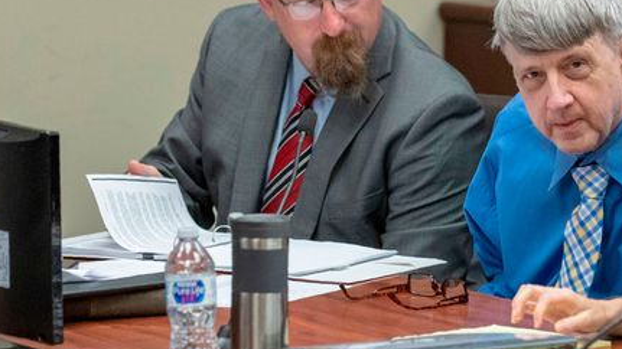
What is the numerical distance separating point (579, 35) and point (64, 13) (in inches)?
169

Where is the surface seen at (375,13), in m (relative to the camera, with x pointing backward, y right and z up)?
(-7.63, 0.14, 0.34)

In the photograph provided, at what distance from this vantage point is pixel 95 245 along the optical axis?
6.84m

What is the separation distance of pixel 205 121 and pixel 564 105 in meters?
2.03

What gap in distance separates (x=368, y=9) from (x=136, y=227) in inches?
36.8

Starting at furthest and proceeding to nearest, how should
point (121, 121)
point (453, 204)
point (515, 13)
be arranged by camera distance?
point (121, 121), point (453, 204), point (515, 13)

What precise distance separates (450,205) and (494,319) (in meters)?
1.51

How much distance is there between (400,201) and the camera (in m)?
7.28

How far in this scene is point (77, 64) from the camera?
33.9ft

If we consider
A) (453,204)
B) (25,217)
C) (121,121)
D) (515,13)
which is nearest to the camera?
(25,217)

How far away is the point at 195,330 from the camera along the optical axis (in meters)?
4.91

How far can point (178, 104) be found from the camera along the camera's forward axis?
10714mm

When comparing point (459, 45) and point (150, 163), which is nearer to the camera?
point (150, 163)

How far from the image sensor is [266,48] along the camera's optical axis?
26.4 ft

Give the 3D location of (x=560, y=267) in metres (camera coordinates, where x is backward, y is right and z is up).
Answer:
(-6.49, 0.45, -0.17)

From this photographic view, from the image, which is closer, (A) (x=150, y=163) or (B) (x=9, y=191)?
(B) (x=9, y=191)

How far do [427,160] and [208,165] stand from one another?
2.72ft

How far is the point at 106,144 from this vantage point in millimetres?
10519

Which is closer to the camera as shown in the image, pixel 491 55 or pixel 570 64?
pixel 570 64

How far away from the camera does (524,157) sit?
6636 mm

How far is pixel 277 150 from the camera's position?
7.68 metres

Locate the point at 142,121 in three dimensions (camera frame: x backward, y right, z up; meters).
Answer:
(-10.64, -0.50, 0.16)

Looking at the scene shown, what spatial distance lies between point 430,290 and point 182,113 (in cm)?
217
